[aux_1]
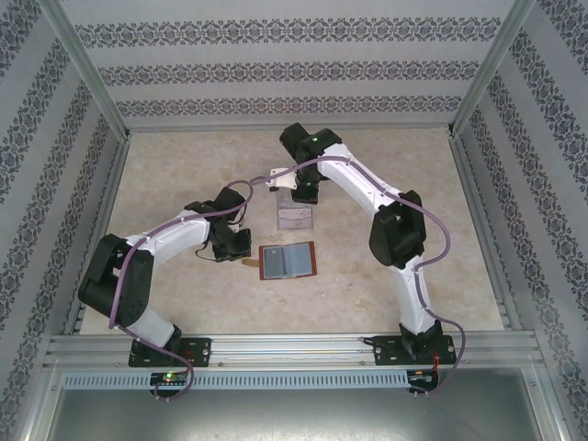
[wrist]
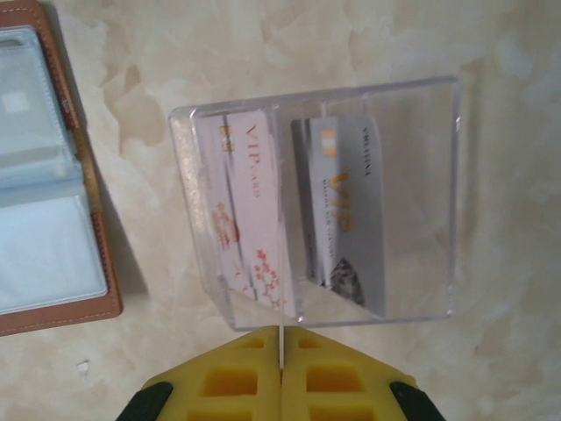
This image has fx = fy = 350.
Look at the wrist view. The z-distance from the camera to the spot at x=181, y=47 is 17 centimeters.
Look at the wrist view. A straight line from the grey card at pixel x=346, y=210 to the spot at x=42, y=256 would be 16 centimeters long.
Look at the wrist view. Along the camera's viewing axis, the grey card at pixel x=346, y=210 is 15 centimeters out.
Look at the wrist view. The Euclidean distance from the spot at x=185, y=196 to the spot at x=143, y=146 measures 3 centimeters.
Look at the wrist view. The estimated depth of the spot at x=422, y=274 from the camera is 22 centimeters.
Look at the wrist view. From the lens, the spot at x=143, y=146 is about 18 centimeters away.
